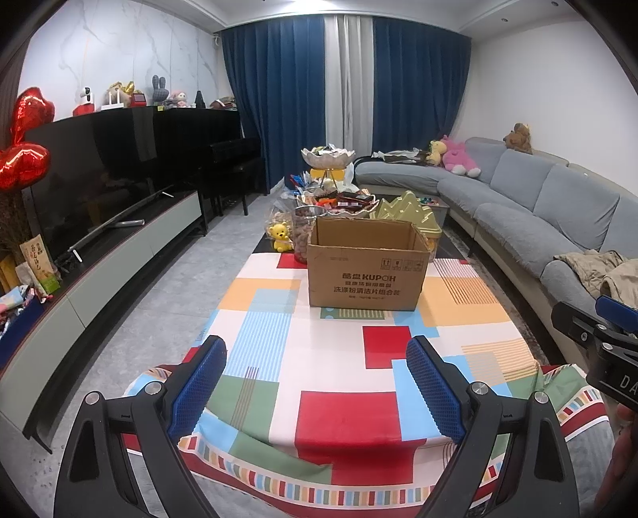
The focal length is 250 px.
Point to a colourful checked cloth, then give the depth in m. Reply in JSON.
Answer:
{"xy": [339, 359], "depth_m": 0.408}

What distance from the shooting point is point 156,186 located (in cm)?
151.8

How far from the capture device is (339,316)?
49.9 cm

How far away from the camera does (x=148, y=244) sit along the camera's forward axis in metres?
1.181

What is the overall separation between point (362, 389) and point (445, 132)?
311.7cm

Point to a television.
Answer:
[92,179]

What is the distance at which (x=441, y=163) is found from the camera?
2.310 metres

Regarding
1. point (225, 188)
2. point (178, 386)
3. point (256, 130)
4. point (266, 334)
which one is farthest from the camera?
point (256, 130)

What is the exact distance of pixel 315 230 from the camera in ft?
1.752

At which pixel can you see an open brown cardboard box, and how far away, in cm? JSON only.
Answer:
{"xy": [367, 265], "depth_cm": 44.5}

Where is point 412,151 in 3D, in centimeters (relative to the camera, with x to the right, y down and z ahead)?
(104.7, -129.8, 230.0)

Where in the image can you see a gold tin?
(415, 217)

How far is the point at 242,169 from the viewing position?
6.590 feet

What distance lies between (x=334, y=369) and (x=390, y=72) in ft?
10.032

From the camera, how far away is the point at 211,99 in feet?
7.284

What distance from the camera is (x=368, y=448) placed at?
274 millimetres

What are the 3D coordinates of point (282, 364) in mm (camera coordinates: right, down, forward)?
(-58, 162, 399)

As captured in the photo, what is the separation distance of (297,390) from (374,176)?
2003 millimetres

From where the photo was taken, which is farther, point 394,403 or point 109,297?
point 109,297

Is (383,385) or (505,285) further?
(505,285)

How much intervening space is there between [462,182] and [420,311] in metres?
1.758
